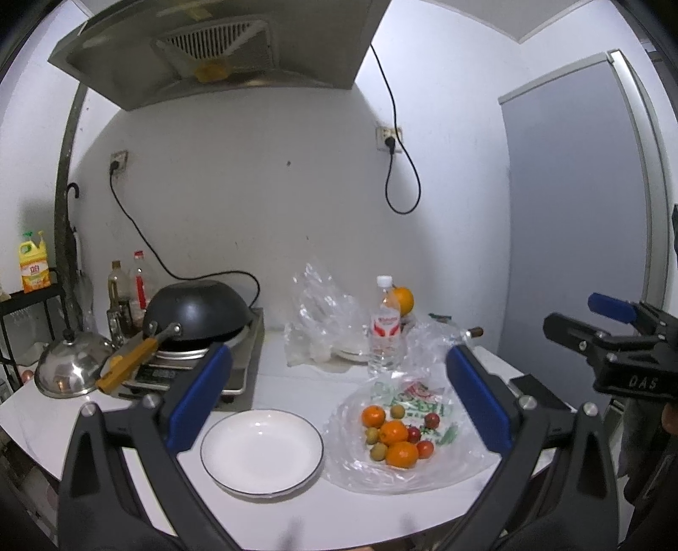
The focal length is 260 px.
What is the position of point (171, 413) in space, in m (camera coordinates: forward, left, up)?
(0.061, 0.052, -0.044)

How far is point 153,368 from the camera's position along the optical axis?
38.6 centimetres

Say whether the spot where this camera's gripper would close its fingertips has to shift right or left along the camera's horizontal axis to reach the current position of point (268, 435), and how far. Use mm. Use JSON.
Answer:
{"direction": "left", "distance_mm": 108}

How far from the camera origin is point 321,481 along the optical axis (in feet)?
0.87

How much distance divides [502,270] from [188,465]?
3.840ft

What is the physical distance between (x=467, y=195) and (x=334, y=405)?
0.84 m

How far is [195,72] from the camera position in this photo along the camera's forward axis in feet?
1.63

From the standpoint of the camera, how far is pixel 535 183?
55.5 cm

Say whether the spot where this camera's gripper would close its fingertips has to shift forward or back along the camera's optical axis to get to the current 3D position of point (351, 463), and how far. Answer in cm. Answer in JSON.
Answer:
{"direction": "forward", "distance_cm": 14.9}

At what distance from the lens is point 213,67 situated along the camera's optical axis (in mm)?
498

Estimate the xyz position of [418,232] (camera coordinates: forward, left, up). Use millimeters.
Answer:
(853, -280, 140)

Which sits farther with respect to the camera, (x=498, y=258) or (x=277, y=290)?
(x=498, y=258)

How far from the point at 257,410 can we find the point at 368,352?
0.29 meters

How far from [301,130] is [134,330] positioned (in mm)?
838

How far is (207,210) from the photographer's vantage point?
29.20 inches

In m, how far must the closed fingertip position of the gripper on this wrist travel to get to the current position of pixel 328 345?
0.46

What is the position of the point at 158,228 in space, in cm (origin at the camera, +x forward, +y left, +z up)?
(72.1, 60.6, 15.3)

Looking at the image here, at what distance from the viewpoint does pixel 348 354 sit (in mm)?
595

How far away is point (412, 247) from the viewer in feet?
2.81

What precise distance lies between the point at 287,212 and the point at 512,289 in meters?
0.76

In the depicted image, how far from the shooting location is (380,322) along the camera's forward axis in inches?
19.82

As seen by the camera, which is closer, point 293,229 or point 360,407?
point 360,407

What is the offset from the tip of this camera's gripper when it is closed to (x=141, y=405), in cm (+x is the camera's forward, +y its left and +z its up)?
(-7.1, 6.4, -0.9)

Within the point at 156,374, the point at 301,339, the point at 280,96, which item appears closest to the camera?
the point at 156,374

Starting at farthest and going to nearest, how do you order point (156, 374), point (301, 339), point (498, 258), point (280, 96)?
point (498, 258) → point (280, 96) → point (301, 339) → point (156, 374)

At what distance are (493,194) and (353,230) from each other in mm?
610
